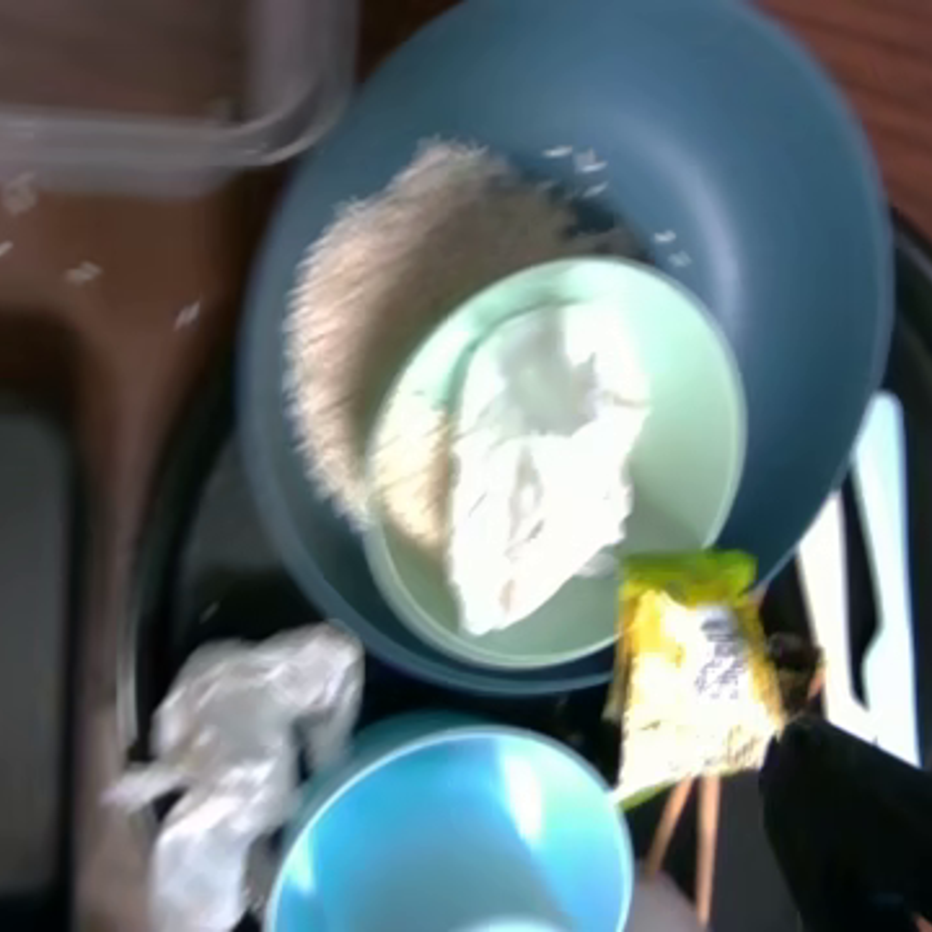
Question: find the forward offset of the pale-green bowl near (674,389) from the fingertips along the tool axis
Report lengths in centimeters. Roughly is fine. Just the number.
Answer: 17

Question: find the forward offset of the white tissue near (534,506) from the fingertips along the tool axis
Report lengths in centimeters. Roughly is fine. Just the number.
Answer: 14

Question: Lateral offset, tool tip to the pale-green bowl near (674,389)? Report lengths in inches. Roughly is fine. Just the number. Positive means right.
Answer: +4

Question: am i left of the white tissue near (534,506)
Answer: Yes.

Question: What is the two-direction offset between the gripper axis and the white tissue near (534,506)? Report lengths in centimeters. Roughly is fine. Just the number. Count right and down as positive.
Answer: [+5, +4]

